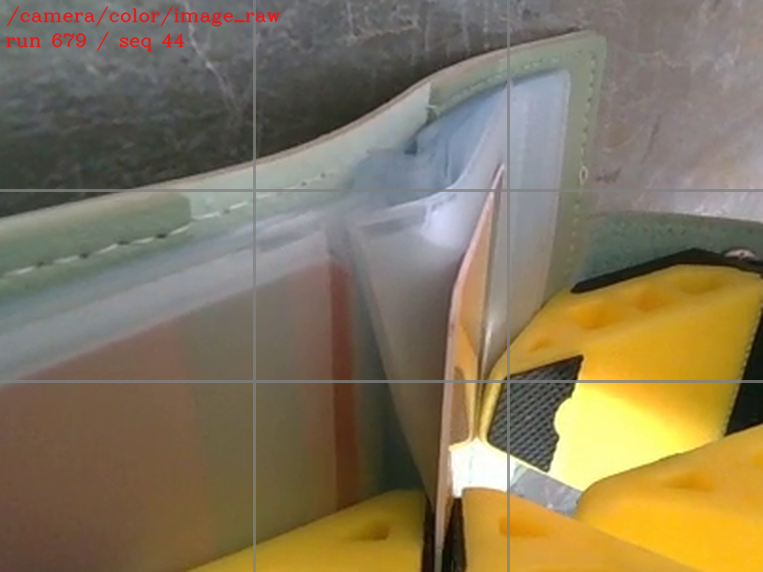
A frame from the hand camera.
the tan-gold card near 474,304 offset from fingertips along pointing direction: 3.3 cm
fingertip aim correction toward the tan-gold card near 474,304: right: 0.5 cm, up: 1.3 cm
